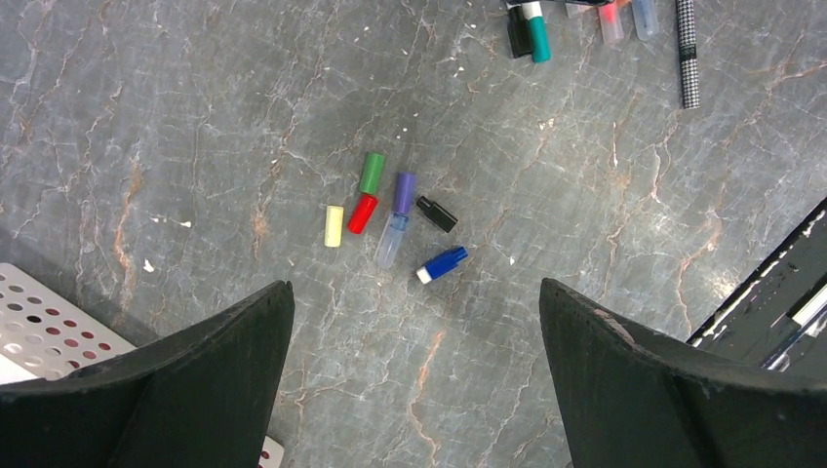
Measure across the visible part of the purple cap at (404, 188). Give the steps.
Real span ≈ 3.1 cm
Endpoints: (401, 213), (407, 172)
Apparent span = sqrt((407 - 401)^2 + (213 - 172)^2) = 41 px
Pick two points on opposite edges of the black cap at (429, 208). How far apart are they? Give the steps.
Real span ≈ 3.4 cm
Endpoints: (417, 199), (453, 226)
Apparent span = sqrt((453 - 417)^2 + (226 - 199)^2) = 45 px
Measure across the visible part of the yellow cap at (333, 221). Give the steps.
Real span ≈ 3.1 cm
Endpoints: (331, 247), (335, 206)
Apparent span = sqrt((335 - 331)^2 + (247 - 206)^2) = 41 px
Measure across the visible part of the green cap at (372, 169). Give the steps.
Real span ≈ 3.1 cm
Endpoints: (366, 193), (377, 153)
Apparent span = sqrt((377 - 366)^2 + (193 - 153)^2) = 41 px
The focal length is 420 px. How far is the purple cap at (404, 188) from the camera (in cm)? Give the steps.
Distance from the camera = focal length * real span / apparent span = 420 * 3.1 / 41 = 31.8 cm
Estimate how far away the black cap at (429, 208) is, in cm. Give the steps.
Distance from the camera = focal length * real span / apparent span = 420 * 3.4 / 45 = 31.7 cm
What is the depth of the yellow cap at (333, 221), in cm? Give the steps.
Distance from the camera = focal length * real span / apparent span = 420 * 3.1 / 41 = 31.8 cm
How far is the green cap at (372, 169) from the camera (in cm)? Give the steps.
Distance from the camera = focal length * real span / apparent span = 420 * 3.1 / 41 = 31.8 cm
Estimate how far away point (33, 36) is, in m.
0.303
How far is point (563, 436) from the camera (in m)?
0.362
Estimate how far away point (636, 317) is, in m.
0.346
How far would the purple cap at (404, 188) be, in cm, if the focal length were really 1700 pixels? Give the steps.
Distance from the camera = focal length * real span / apparent span = 1700 * 3.1 / 41 = 128.5 cm
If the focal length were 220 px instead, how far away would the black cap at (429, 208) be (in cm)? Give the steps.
Distance from the camera = focal length * real span / apparent span = 220 * 3.4 / 45 = 16.6 cm
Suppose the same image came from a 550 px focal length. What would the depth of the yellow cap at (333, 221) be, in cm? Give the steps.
Distance from the camera = focal length * real span / apparent span = 550 * 3.1 / 41 = 41.6 cm
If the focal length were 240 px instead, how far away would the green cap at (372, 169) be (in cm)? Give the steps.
Distance from the camera = focal length * real span / apparent span = 240 * 3.1 / 41 = 18.1 cm
